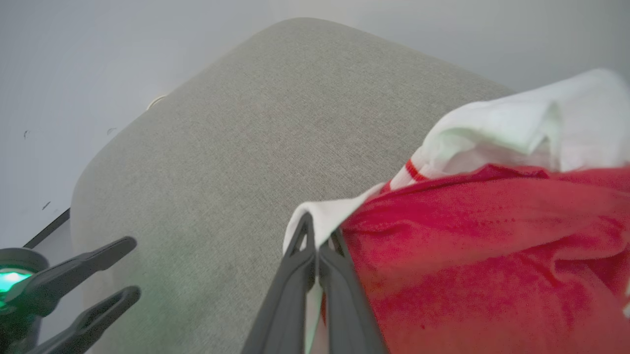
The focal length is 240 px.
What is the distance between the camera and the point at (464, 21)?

39.4 cm

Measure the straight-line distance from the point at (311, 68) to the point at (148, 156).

25.3 cm

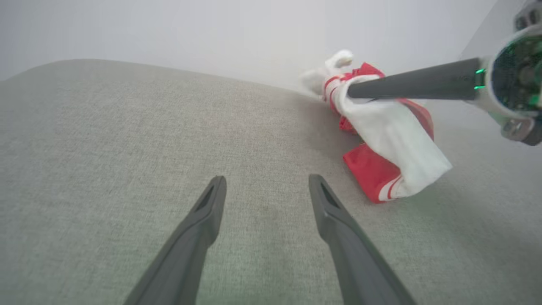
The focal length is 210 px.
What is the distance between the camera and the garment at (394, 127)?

15.7 cm

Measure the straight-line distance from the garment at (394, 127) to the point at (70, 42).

74.5 cm

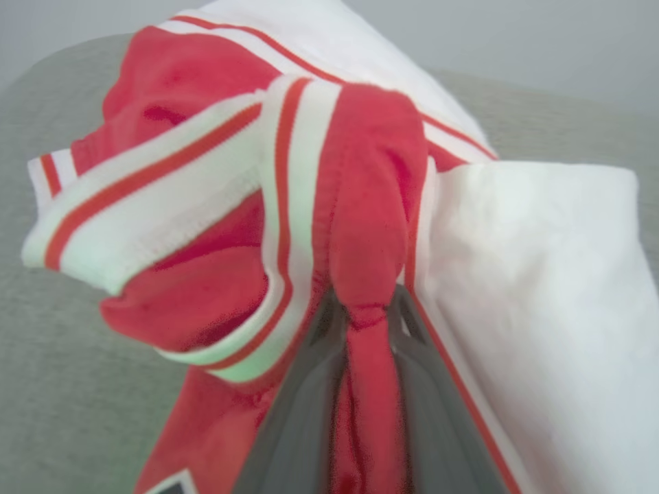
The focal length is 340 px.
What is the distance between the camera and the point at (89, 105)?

19.6 cm

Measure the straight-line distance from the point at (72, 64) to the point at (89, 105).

5.7 cm

